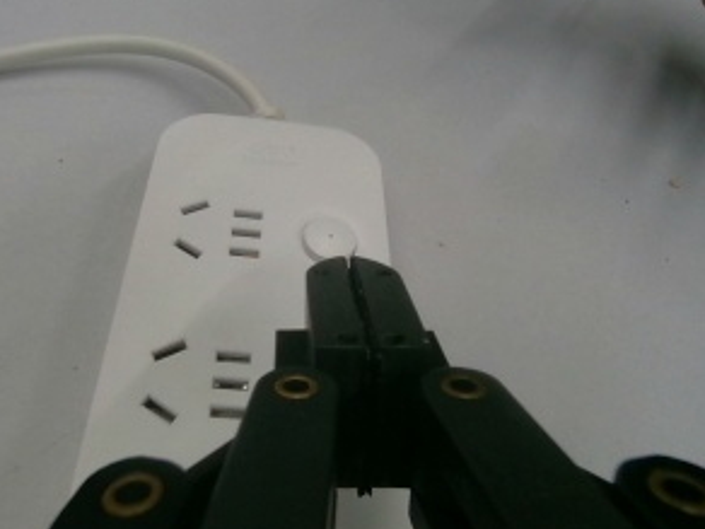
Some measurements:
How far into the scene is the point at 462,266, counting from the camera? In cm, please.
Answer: 18.6 cm
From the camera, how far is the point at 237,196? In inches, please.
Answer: 5.6 in
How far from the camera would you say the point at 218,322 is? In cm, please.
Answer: 11.9 cm
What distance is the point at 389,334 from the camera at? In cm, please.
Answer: 8.5 cm
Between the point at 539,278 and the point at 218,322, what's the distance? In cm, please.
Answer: 12.0 cm
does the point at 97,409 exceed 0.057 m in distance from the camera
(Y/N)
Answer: Y
